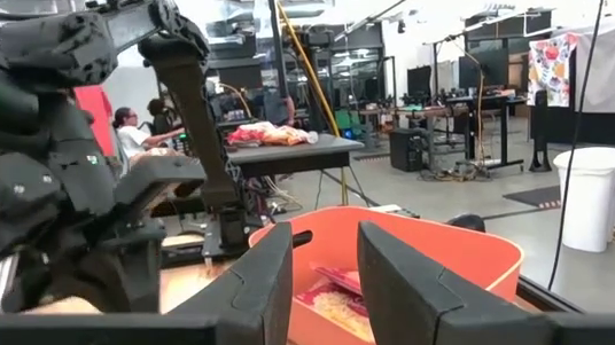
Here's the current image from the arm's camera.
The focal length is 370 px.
The planar move that aligns the end effector with the basket near column 446, row 249 is 16.9 cm to the right and 18.0 cm down.
Along where the gripper points, the separation between its tips and the basket near column 446, row 249 is 27.4 cm.
